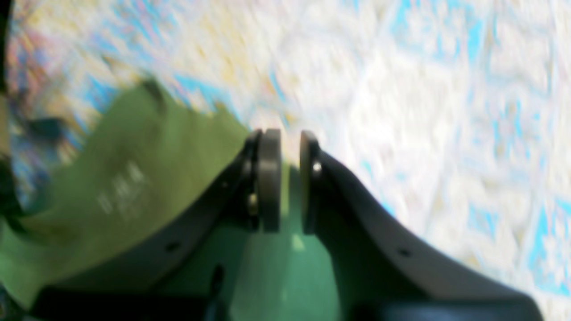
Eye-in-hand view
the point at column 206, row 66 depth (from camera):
0.22 metres
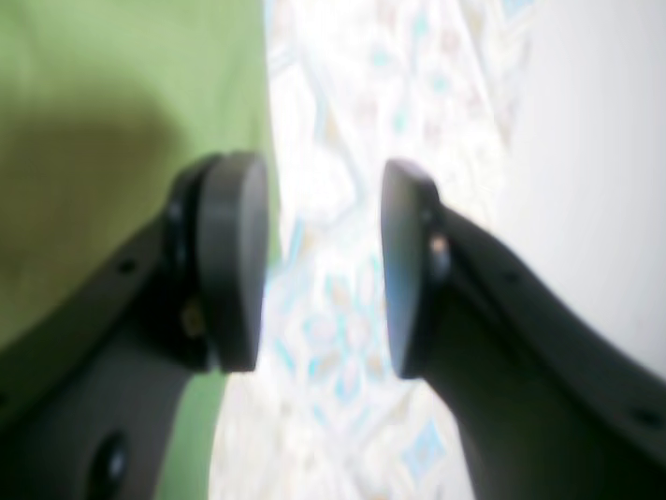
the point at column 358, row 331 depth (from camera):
0.26 metres
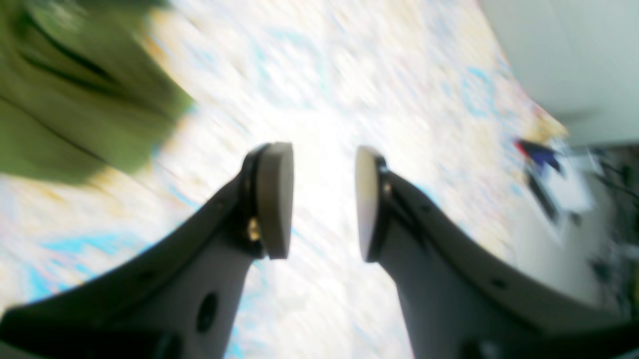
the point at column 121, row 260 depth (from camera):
0.21 metres
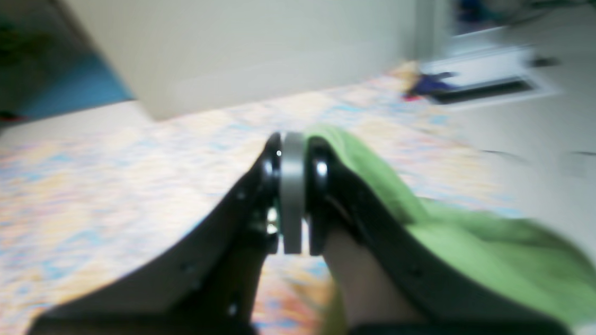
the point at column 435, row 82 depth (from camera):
0.58 metres
